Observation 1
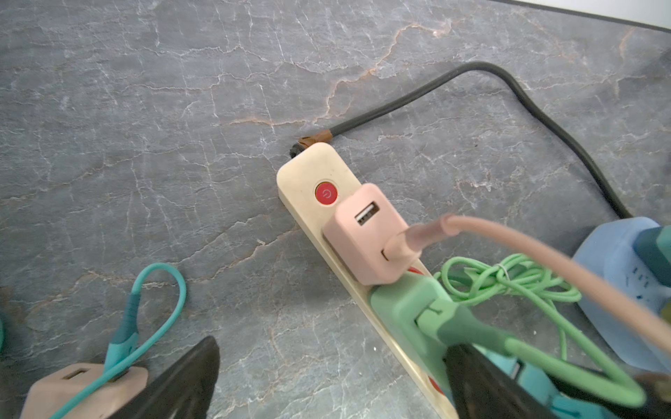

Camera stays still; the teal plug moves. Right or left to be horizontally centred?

right

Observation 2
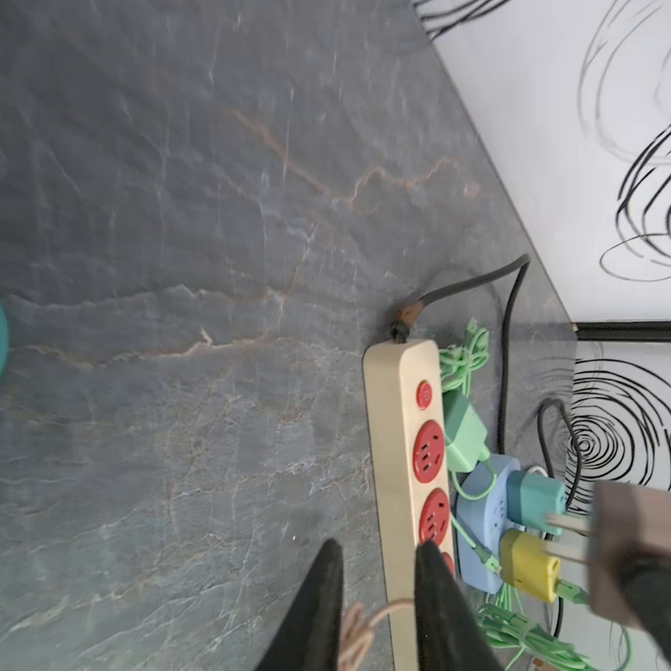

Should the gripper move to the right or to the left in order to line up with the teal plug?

right

